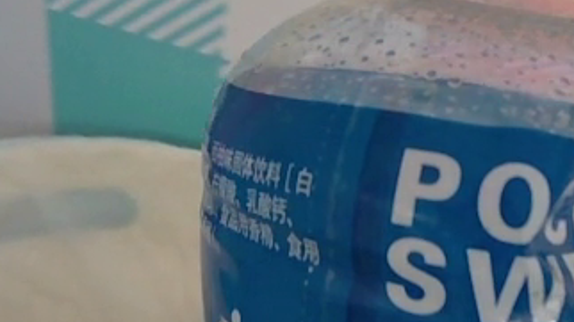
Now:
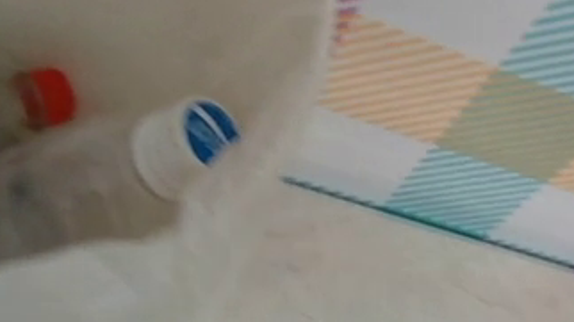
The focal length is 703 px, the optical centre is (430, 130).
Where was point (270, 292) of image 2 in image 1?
out of view
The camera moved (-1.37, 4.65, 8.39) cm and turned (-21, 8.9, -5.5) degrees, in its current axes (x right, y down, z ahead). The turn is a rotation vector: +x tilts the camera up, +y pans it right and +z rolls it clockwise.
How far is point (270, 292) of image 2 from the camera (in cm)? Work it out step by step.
In image 1: out of view, so can't triangulate
Depth by eye ≈ 45.0 cm
